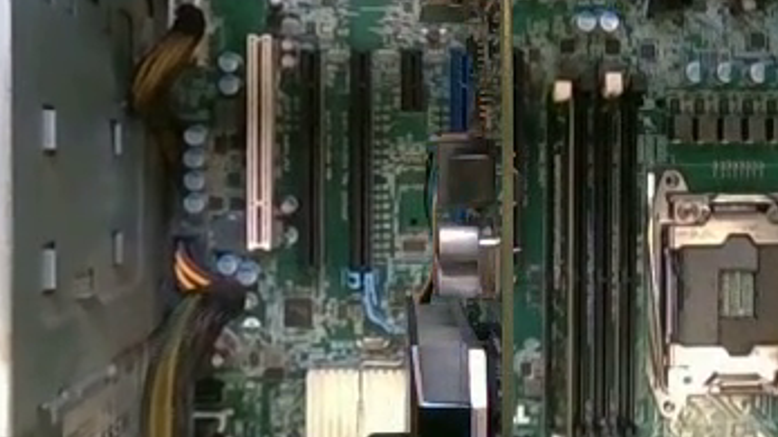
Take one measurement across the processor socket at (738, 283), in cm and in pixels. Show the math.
True size ≈ 8.2 cm
Opposite edges: (738, 196), (738, 393)
Size in pixels = 393 − 196 = 197 px
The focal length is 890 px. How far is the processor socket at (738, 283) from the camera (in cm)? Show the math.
Distance from the camera = focal length × true size ÷ size in pixels = 890 × 8.2 ÷ 197 = 37.0 cm
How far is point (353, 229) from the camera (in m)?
0.360
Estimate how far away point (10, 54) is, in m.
0.218
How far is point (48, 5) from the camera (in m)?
0.242
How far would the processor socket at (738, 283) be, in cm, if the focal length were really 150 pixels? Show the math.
Distance from the camera = focal length × true size ÷ size in pixels = 150 × 8.2 ÷ 197 = 6.2 cm
